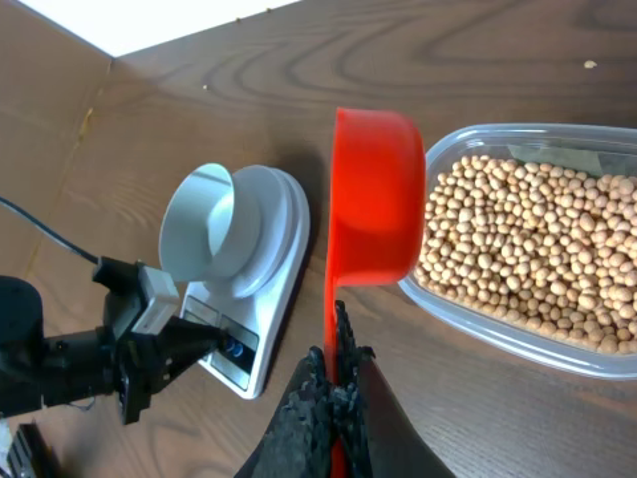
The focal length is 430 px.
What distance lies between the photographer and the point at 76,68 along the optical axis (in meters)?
0.993

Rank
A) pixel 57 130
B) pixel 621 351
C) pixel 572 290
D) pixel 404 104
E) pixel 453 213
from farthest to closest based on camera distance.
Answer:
1. pixel 57 130
2. pixel 404 104
3. pixel 453 213
4. pixel 572 290
5. pixel 621 351

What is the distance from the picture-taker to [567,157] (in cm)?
23.3

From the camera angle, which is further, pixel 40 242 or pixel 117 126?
pixel 40 242

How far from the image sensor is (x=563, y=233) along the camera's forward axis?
0.791 feet

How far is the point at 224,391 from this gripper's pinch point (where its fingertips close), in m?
0.383

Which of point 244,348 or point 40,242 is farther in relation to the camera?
point 40,242

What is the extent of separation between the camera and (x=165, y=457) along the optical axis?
18.84 inches

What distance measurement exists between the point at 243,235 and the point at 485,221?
0.714ft

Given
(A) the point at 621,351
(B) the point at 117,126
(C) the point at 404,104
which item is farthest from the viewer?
(B) the point at 117,126

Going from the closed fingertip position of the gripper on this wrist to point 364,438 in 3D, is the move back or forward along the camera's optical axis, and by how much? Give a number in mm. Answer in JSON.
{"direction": "back", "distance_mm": 30}

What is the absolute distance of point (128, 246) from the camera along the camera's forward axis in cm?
69.0

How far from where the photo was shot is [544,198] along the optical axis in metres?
0.245

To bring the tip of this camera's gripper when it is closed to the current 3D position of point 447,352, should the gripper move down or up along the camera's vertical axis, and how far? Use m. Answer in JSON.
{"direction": "down", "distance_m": 0.046}

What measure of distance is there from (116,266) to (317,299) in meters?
0.173

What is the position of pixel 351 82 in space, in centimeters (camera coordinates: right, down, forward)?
(3.5, -16.4, 45.2)

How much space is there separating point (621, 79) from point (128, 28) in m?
0.880

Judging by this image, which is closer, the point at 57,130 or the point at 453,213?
the point at 453,213

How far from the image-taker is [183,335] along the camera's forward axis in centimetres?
40.2

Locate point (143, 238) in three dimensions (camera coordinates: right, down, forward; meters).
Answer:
(-0.266, -0.001, 0.659)

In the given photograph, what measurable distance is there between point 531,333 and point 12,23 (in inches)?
44.44

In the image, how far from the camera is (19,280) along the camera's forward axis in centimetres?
30.7

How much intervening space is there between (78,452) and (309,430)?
2.269 ft

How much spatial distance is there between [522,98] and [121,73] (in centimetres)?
92.0

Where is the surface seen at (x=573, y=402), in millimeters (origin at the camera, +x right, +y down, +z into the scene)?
(149, 95, 247)

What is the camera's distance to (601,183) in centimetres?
23.2

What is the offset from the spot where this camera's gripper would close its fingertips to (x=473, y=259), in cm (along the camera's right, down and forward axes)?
(8.8, -2.2, 15.2)
